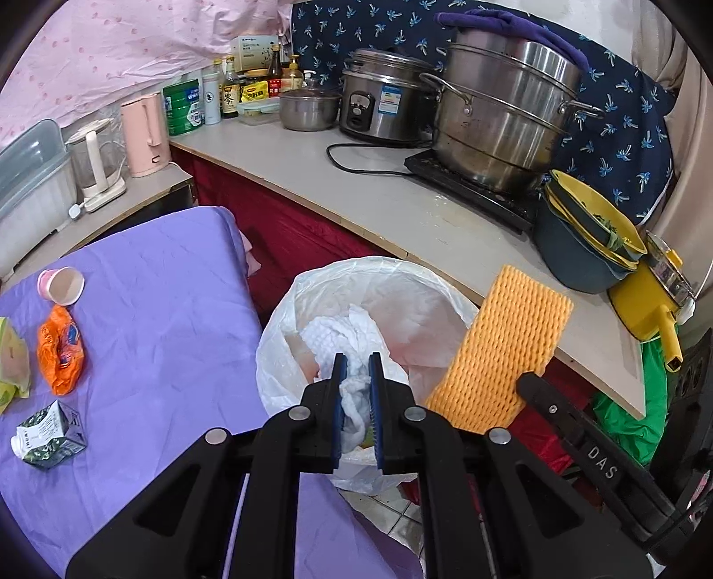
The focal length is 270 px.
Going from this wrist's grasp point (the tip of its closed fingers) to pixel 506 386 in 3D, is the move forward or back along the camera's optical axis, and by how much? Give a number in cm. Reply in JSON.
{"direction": "forward", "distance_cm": 3.6}

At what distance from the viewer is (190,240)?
37.5 cm

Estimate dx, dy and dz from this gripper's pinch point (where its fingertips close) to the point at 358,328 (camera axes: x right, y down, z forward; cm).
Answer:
(0.1, -1.4, 1.3)

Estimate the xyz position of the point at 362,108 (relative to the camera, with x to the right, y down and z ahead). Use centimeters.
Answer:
(1.2, -44.4, 56.8)

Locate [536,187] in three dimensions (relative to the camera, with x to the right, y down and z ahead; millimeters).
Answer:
(371, -211, 451)

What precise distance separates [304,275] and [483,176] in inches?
14.95

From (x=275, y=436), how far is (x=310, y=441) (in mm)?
11

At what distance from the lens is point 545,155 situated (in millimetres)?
376

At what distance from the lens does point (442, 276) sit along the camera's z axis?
34.9cm

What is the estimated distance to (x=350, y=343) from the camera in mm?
135

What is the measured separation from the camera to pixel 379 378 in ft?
0.323

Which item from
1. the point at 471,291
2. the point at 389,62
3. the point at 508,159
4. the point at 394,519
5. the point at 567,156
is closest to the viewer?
the point at 471,291

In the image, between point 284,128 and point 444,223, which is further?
point 284,128

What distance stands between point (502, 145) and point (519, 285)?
33.8 centimetres

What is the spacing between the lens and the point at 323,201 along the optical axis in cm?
42.0

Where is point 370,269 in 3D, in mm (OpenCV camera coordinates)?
(16, -26, 351)

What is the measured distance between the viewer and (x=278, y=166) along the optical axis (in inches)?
19.70

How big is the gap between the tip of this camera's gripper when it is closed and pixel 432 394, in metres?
0.100

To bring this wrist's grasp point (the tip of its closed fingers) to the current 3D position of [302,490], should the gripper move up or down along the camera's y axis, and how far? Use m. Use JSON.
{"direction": "down", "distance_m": 0.145}

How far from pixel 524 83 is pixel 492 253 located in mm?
303

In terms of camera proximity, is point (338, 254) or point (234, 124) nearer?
point (338, 254)

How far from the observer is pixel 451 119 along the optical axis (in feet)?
1.333

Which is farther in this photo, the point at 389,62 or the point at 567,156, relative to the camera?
the point at 567,156

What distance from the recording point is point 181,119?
2.036 ft

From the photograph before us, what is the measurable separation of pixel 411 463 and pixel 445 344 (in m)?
0.326

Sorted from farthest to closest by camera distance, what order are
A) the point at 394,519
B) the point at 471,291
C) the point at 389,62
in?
the point at 394,519 > the point at 389,62 > the point at 471,291

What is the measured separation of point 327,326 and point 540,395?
14.2 cm
